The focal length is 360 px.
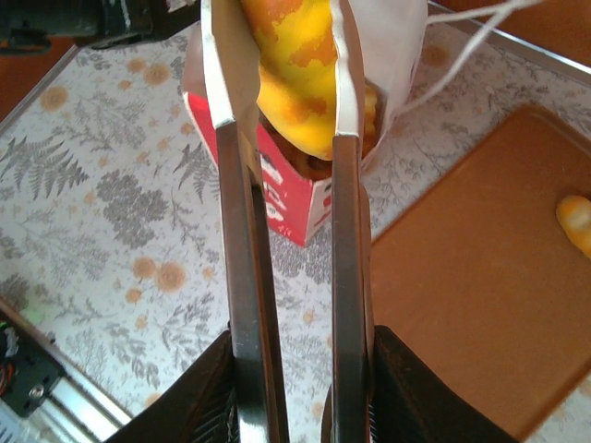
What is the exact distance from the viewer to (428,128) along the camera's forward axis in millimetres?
502

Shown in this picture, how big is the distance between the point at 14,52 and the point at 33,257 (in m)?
0.401

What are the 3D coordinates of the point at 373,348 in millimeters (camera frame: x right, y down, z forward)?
(17, 28, 82)

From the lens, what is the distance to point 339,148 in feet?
0.312

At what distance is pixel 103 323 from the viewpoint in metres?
0.473

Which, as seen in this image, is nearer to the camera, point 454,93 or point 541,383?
point 541,383

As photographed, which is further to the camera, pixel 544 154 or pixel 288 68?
pixel 544 154

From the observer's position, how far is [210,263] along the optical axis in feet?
1.578

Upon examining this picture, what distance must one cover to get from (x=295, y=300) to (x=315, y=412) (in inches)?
5.20

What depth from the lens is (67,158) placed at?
21.42 inches

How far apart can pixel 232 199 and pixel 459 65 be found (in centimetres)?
55.0

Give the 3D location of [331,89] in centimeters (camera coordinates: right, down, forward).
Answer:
(1.3, -5.1, 13.4)

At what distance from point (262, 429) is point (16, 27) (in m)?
0.226

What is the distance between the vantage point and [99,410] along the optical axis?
44.2 centimetres

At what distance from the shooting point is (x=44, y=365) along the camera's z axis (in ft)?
1.484

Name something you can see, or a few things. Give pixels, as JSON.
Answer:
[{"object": "bag", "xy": [282, 198]}]

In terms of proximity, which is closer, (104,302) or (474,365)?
(474,365)

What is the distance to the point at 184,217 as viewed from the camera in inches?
19.74
